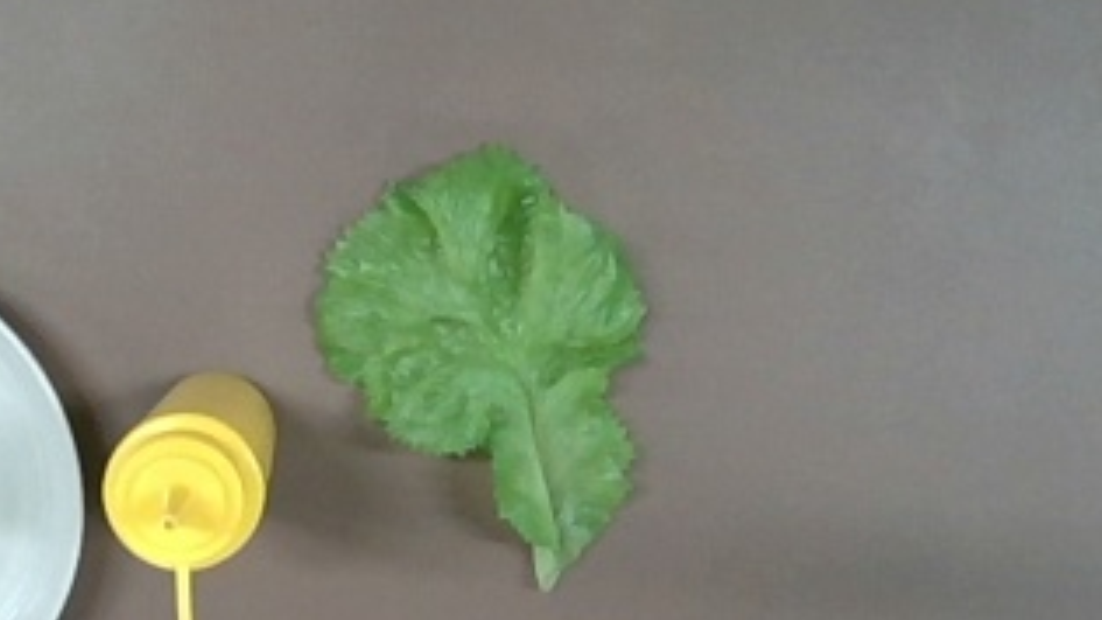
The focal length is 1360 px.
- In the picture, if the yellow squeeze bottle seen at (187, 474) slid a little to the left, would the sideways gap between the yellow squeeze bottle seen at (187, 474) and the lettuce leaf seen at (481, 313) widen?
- Yes.
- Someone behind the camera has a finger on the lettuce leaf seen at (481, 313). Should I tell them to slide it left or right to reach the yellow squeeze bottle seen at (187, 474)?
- Left.
